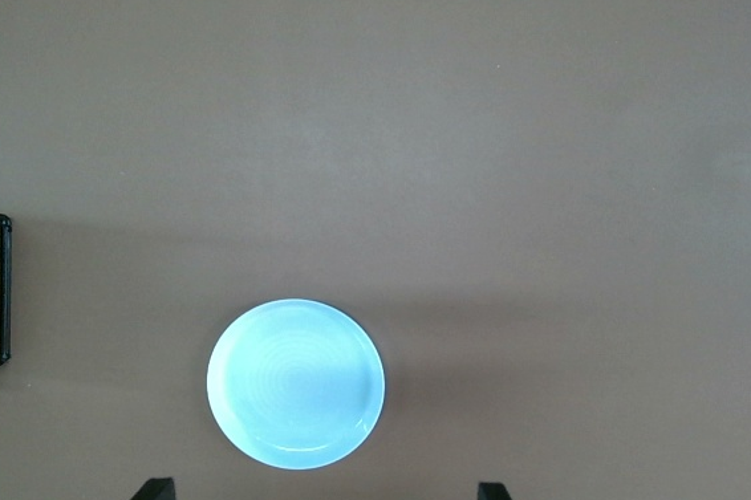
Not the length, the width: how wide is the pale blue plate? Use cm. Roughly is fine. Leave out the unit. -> 19
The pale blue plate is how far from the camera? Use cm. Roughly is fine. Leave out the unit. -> 55
